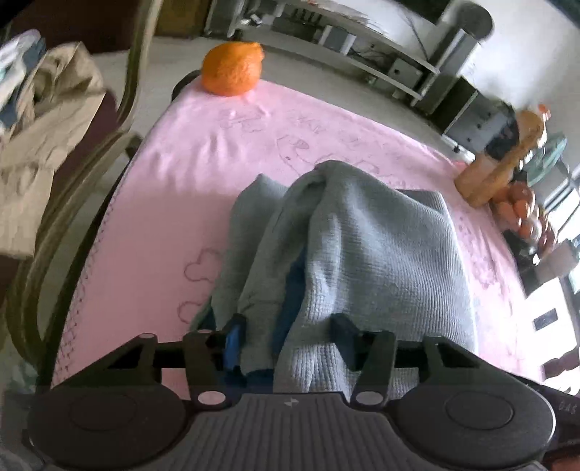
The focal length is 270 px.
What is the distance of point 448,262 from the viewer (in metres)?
0.173

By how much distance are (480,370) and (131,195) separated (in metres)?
0.282

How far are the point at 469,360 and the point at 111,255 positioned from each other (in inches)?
9.51

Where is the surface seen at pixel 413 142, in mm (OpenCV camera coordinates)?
(271, -257, 530)

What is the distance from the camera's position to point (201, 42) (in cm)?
143.7

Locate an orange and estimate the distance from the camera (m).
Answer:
(232, 69), 0.318 m

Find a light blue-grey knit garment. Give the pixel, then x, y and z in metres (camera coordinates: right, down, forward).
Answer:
(381, 254), at (0.055, -0.001, 0.164)

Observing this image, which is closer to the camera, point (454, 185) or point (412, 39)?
point (454, 185)

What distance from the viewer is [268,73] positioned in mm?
1396

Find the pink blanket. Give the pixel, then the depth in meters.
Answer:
(181, 181), 0.253 meters

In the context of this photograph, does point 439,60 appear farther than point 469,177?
Yes

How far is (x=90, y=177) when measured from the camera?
201 mm

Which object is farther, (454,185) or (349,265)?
(454,185)

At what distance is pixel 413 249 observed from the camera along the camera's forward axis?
0.174 metres

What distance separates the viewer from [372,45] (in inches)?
65.26

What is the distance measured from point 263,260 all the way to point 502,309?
422 mm

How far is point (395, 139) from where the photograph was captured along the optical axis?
0.497 meters

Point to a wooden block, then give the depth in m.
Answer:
[482, 178], 0.442 m

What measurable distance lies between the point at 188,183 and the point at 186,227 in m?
0.055

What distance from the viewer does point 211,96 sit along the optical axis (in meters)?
0.357

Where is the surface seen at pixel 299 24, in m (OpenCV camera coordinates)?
(0.047, -1.764, 1.498)
